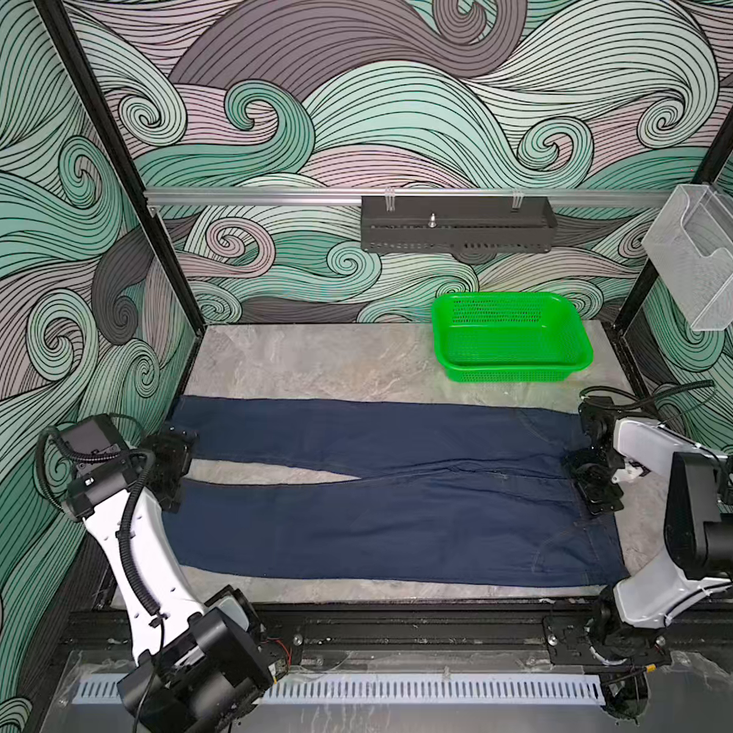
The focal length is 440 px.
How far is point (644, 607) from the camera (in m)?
0.593
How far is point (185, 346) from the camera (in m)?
1.220
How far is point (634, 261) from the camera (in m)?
1.150
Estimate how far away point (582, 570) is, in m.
0.823
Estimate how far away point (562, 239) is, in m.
1.094
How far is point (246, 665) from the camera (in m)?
0.415
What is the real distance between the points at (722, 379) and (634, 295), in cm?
35.5
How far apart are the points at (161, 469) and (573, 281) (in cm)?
106.1
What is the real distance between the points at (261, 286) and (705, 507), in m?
1.054
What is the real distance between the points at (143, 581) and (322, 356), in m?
0.794
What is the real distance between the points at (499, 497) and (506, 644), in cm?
24.4
